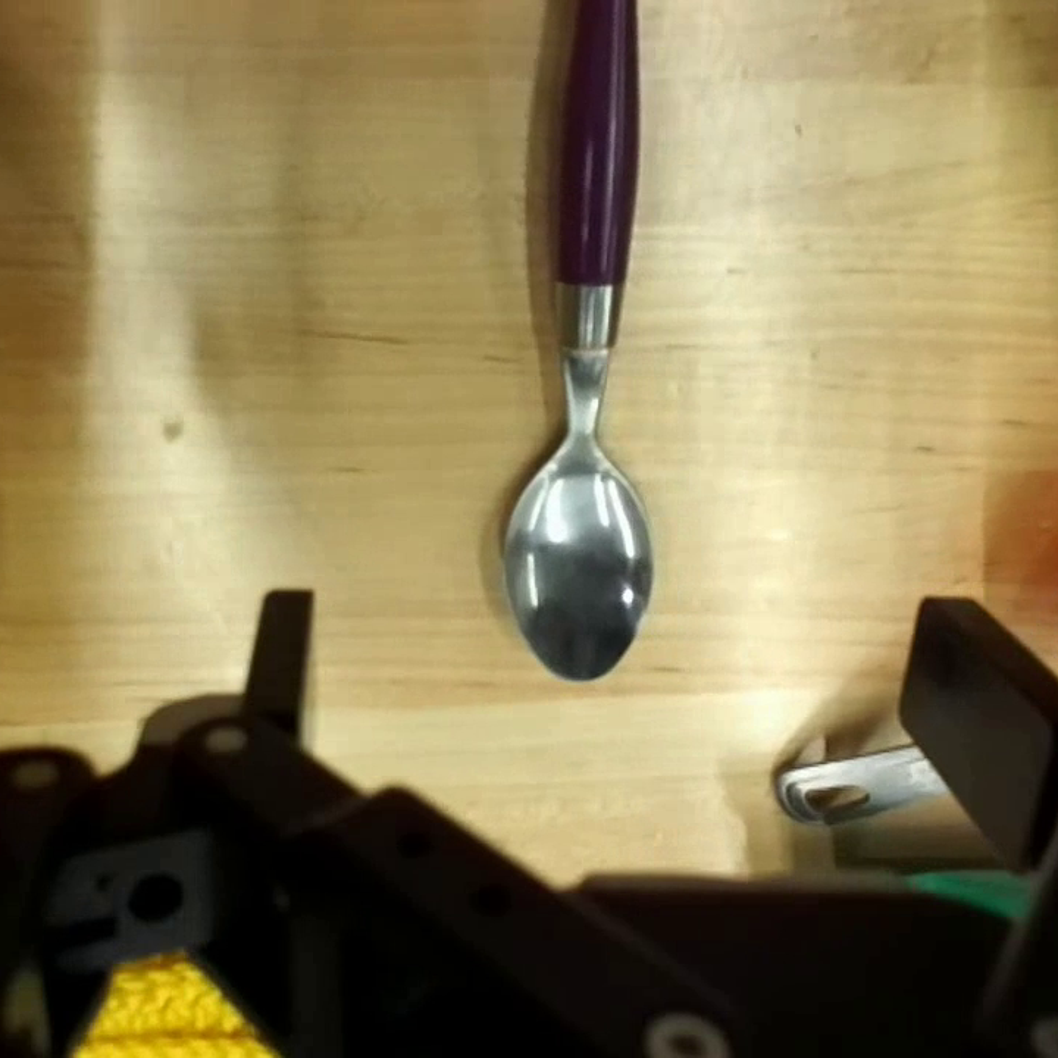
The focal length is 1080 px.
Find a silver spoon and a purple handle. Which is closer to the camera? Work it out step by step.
Silver spoon: at (578, 553), depth: about 22.5 cm
Purple handle: at (604, 63), depth: about 18.6 cm
Comparison: 18.6 < 22.5
Answer: purple handle
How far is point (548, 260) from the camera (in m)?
0.207
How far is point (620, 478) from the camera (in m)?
0.221
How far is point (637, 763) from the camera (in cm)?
25.2
